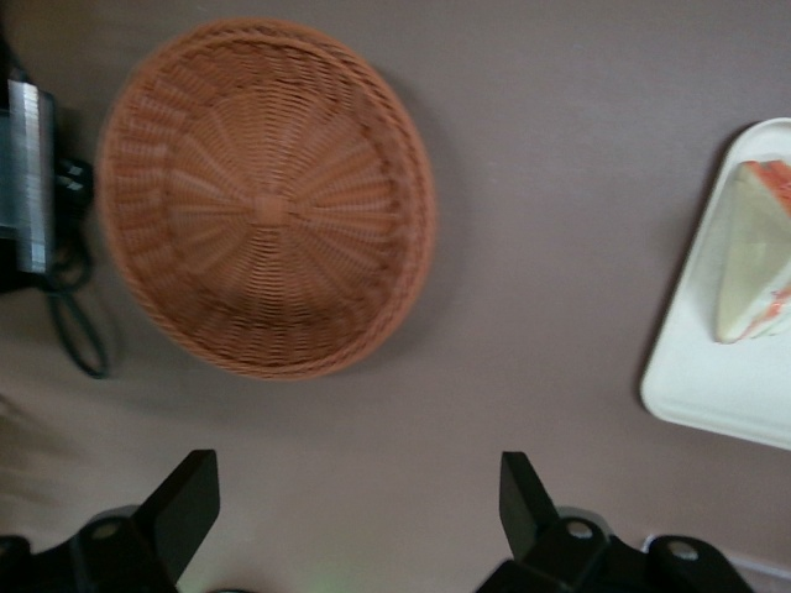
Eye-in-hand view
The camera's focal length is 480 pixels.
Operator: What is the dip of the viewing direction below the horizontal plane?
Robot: about 73°
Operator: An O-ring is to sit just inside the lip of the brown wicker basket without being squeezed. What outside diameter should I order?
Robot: about 27.5 cm
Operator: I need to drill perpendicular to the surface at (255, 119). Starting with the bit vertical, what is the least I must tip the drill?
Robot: about 6°
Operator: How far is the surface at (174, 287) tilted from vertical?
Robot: about 37°
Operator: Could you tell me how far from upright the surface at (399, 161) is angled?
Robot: about 32°
